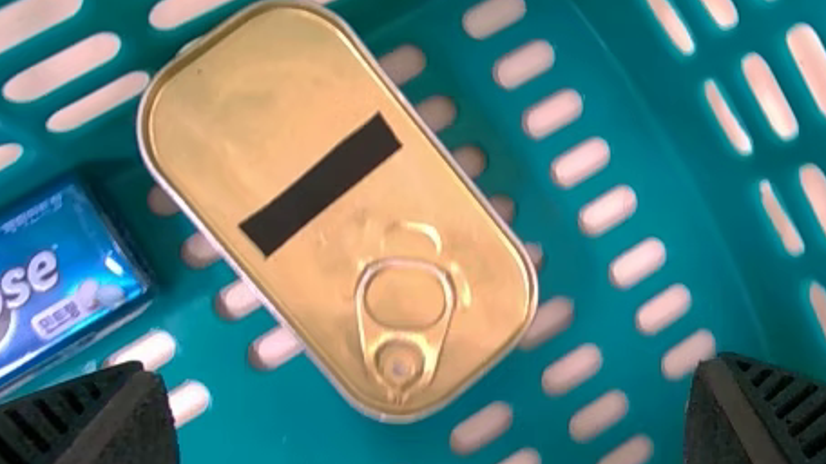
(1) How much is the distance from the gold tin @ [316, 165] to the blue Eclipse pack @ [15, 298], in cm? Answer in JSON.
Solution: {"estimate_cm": 8.6}
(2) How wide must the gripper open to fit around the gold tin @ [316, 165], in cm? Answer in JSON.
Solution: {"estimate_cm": 5.5}
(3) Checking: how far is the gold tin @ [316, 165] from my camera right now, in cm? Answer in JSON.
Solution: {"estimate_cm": 16.6}
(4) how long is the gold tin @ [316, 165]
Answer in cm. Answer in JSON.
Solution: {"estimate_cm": 10.1}
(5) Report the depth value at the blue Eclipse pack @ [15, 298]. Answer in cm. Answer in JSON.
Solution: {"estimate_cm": 17.8}
